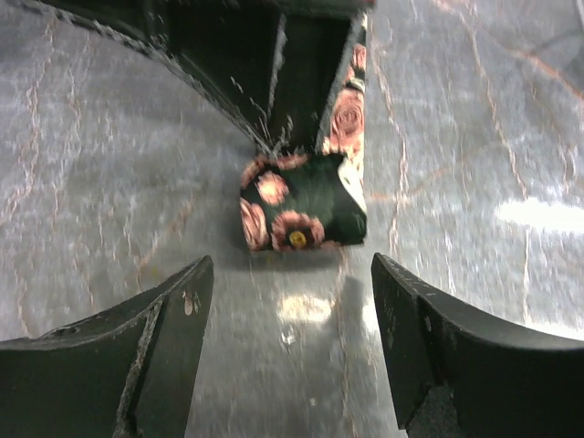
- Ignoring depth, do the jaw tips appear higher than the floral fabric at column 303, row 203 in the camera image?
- No.
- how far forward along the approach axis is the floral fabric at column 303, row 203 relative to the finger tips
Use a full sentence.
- The axial distance from the jaws to the floral fabric at column 303, row 203 is 1.2 cm.
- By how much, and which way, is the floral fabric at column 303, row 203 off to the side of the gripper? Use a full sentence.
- Taken left-right from the claw, the floral fabric at column 303, row 203 is located 0.4 cm to the right.
